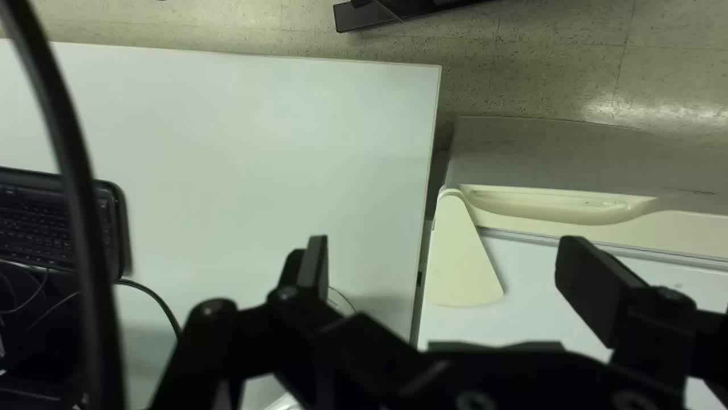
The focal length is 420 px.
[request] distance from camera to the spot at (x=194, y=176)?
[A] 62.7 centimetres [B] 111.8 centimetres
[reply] [A]
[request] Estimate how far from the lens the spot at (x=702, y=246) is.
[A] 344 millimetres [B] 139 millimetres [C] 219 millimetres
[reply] [A]
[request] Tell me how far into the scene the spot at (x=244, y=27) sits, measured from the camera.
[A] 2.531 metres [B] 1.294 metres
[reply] [B]
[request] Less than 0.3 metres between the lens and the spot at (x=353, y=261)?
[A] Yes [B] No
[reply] [B]
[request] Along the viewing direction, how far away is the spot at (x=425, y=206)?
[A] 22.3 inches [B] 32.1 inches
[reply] [A]
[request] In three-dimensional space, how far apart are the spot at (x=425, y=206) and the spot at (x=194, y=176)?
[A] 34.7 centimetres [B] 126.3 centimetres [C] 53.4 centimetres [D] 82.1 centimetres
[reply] [A]
